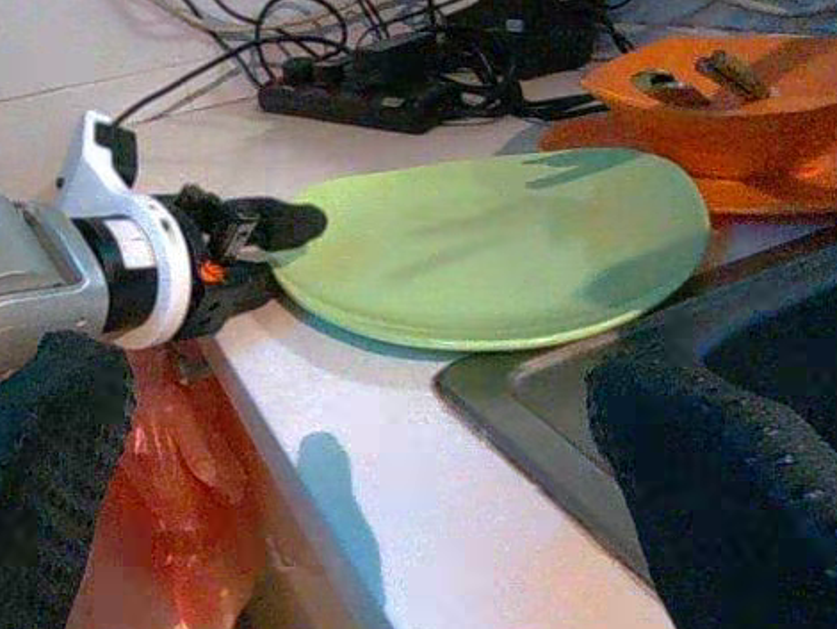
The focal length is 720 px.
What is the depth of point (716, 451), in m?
0.073
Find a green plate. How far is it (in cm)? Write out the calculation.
Position in the image: (542, 248)
Endpoints: (276, 274), (707, 234)
Apparent size = sqrt((707 - 276)^2 + (274 - 234)^2) = 433 px
Physical size: about 21.0 cm
Depth = focal length * physical size / apparent size = 720 * 21.0 / 433 = 34.9 cm
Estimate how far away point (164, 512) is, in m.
0.472
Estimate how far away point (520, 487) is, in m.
0.232
